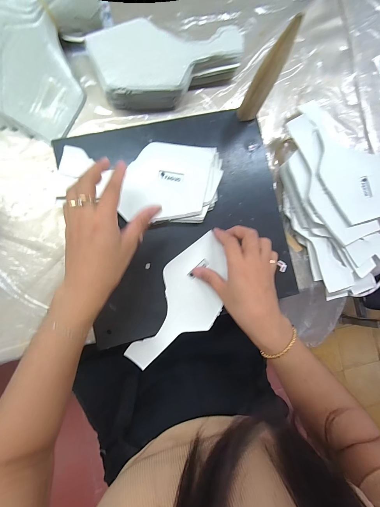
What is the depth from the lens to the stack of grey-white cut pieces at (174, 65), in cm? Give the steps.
Edge pixels: (86, 49), (244, 49)
Real size parallel to the image plane ≈ 23.3 cm
Apparent size = 244 - 86 = 158 px
Focal length ≈ 240 px
Distance = focal length * real size / apparent size = 240 * 23.3 / 158 = 35.4 cm
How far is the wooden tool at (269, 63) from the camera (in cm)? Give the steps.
Edge pixels: (302, 12), (241, 121)
Real size parallel to the image plane ≈ 15.7 cm
Apparent size = sqrt((302 - 241)^2 + (121 - 12)^2) = 125 px
Distance = focal length * real size / apparent size = 240 * 15.7 / 125 = 30.1 cm
